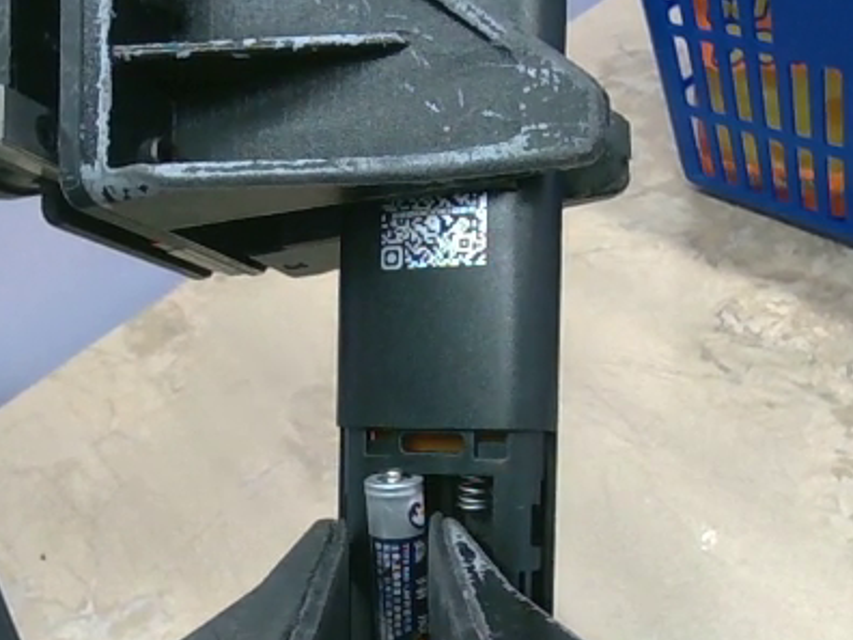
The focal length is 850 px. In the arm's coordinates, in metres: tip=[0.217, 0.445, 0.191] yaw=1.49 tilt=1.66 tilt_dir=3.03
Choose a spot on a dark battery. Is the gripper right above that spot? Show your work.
Dark battery: at (397, 503)
Going straight down, the gripper lands at: (383, 537)
Gap right in the picture: about 0.006 m
Gap up in the picture: about -0.004 m
Picture right, in the arm's axes = (cos(yaw), sin(yaw)) = (cos(1.49), sin(1.49)) = (0.081, 0.997)
Picture up, in the arm's axes = (-sin(yaw), cos(yaw)) = (-0.997, 0.081)
Move = gap right * picture right + gap up * picture up = 0.006 * (0.081, 0.997) + (-0.004) * (-0.997, 0.081) = (0.004, 0.006) m
New position = tip + move = (0.217, 0.445) + (0.004, 0.006) = (0.221, 0.451) m
Distance to move = sqrt(0.004^2 + 0.006^2) = 0.007 m
Lined up (within 0.02 m)? 0.007 < 0.02, so yes
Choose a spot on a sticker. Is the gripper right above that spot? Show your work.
Sticker: at (429, 229)
Going straight down, the gripper lands at: (383, 537)
Gap right in the picture: about 0.022 m
Gap up in the picture: about 0.029 m
Picture right, in the arm's axes = (cos(yaw), sin(yaw)) = (cos(1.49), sin(1.49)) = (0.081, 0.997)
Picture up, in the arm's axes = (-sin(yaw), cos(yaw)) = (-0.997, 0.081)
Move = gap right * picture right + gap up * picture up = 0.022 * (0.081, 0.997) + 0.029 * (-0.997, 0.081) = (-0.027, 0.024) m
New position = tip + move = (0.217, 0.445) + (-0.027, 0.024) = (0.190, 0.469) m
Distance to move = sqrt((-0.027)^2 + 0.024^2) = 0.036 m
Lined up (within 0.02 m)? 0.036 >= 0.02, so no
